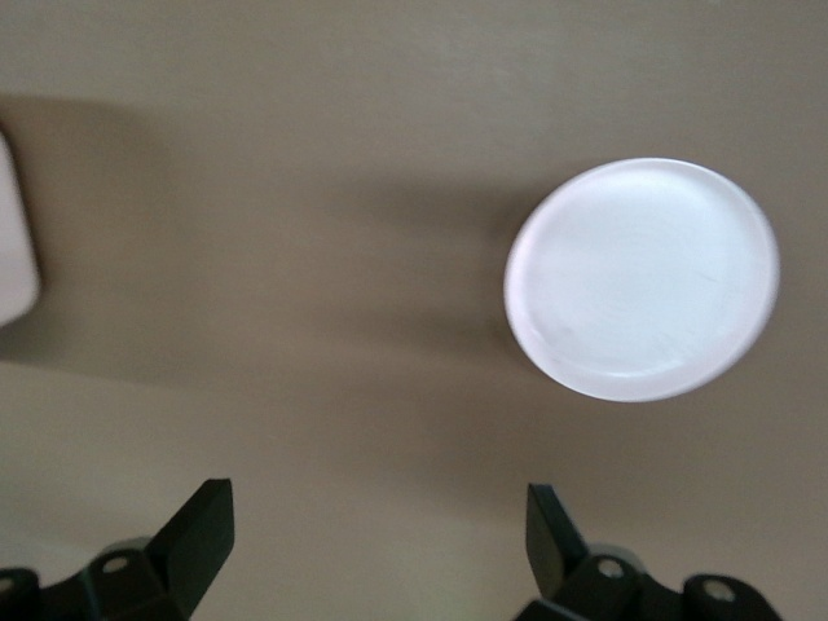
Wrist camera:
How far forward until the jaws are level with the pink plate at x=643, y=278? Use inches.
The pink plate at x=643, y=278 is 8.7 in ahead.
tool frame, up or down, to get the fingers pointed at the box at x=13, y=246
Go up.
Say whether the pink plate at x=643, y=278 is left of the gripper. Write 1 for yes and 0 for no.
0
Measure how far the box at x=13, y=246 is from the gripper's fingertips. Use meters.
0.442 m away.
